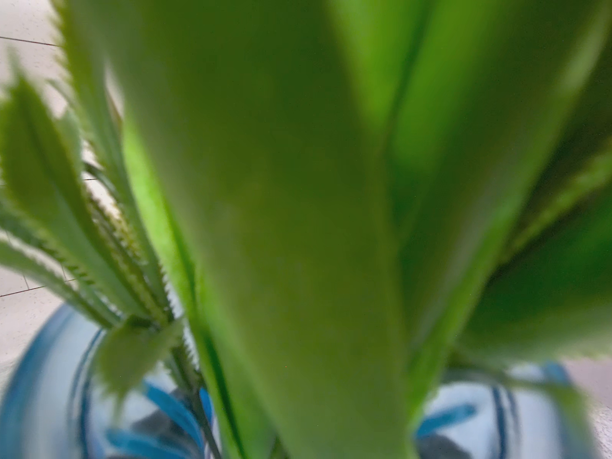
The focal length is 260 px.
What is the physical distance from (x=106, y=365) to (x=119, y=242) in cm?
3.5

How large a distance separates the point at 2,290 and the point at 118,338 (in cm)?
36.6

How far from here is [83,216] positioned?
0.243 feet

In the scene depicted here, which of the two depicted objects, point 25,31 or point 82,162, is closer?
point 82,162

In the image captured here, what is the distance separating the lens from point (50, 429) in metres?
0.11

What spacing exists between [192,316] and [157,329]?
0.02 metres

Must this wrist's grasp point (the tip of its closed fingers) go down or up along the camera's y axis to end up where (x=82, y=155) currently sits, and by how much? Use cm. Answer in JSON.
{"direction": "up", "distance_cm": 7.5}

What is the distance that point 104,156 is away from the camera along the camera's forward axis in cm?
7.5

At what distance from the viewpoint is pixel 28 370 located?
0.13 metres

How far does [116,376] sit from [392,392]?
0.08m

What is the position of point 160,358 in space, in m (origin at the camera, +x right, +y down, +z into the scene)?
(-0.046, 0.038, 0.077)

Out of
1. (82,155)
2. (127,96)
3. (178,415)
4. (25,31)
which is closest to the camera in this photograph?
(127,96)

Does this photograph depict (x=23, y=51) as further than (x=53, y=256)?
Yes

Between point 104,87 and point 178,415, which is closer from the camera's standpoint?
point 104,87

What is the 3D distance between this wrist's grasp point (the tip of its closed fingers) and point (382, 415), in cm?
3.8

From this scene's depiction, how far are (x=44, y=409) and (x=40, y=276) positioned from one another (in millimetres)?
85

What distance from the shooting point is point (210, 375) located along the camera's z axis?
0.08 meters

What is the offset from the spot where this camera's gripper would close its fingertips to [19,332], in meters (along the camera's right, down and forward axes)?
(-0.352, 0.067, 0.203)

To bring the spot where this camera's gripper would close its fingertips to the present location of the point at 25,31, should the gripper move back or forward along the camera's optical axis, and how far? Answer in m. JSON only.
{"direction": "forward", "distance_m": 0.148}

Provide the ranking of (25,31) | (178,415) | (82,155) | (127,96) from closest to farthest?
(127,96) → (82,155) → (178,415) → (25,31)

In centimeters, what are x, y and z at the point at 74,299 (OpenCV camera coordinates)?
(-7.5, 2.1, 7.9)

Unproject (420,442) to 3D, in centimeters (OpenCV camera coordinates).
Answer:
(6.8, 11.9, 15.3)

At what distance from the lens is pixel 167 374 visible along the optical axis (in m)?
0.08

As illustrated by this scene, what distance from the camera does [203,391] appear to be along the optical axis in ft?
0.27

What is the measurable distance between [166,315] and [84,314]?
0.03m

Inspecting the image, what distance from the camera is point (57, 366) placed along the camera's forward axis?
0.13m

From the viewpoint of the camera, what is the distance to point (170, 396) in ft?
0.34
